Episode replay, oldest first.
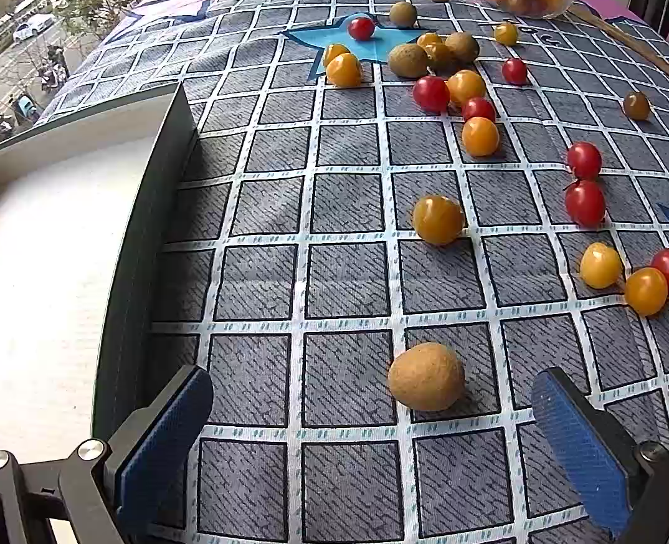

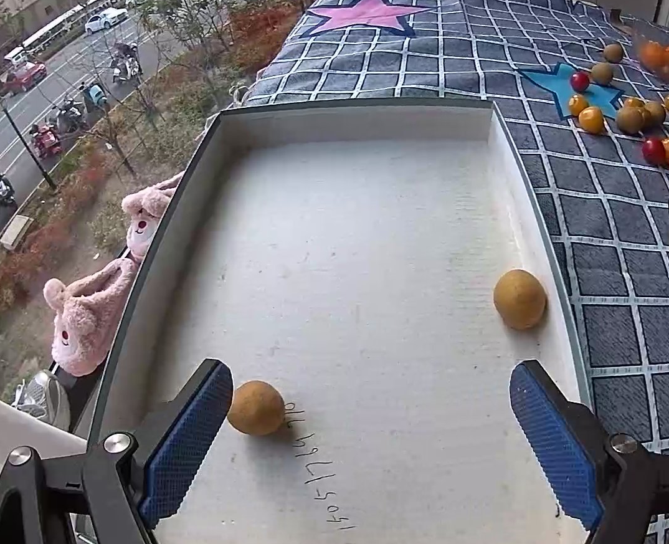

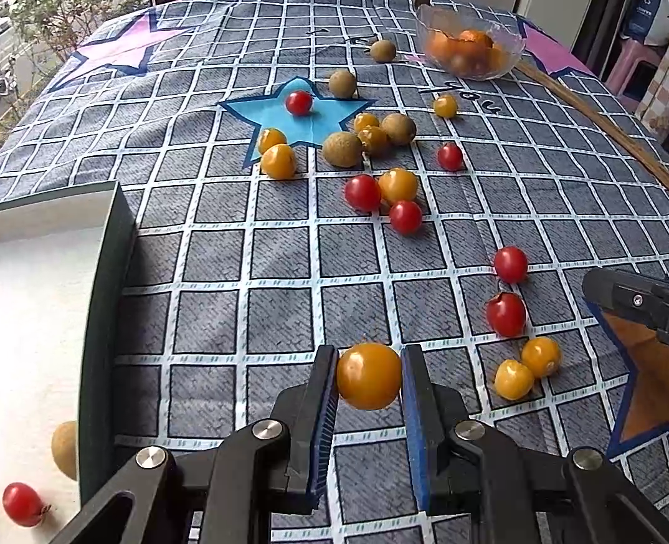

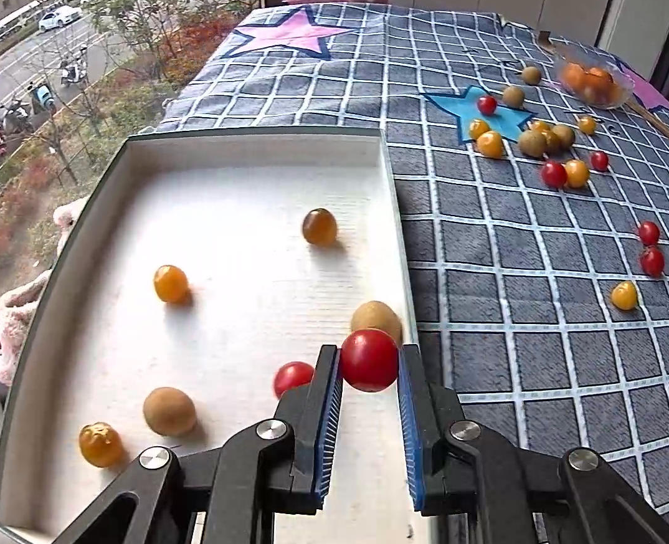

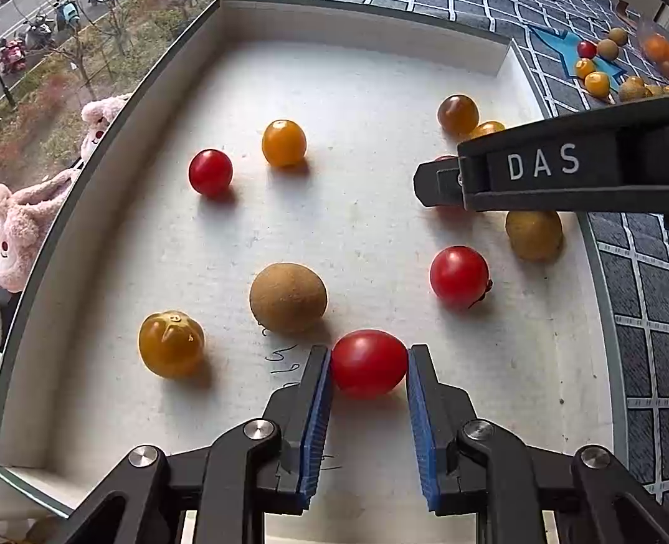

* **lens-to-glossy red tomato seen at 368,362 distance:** 0.11 m
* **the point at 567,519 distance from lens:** 0.06 m
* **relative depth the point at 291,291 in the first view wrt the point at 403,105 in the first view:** -0.06 m
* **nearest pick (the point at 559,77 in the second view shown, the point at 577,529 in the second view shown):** the point at 577,529 in the second view shown
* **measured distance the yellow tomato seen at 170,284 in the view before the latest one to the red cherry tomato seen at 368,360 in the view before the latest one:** 0.14 m
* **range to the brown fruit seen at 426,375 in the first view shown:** 0.12 m
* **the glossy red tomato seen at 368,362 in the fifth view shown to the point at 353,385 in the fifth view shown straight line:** 0.01 m
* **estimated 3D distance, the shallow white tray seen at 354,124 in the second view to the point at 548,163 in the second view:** 0.15 m
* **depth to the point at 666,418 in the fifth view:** 0.13 m
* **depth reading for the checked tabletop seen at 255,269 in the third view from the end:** 0.21 m
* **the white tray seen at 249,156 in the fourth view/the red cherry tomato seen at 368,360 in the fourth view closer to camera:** the red cherry tomato
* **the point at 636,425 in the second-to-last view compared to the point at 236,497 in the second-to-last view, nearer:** the point at 236,497 in the second-to-last view
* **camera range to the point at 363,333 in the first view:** 0.15 m
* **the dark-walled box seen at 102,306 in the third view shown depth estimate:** 0.17 m
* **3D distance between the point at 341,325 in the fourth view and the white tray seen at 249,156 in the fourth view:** 0.16 m
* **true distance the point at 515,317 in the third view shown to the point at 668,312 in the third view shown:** 0.09 m
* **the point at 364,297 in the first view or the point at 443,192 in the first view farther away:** the point at 443,192 in the first view
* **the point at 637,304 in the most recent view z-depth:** 0.16 m
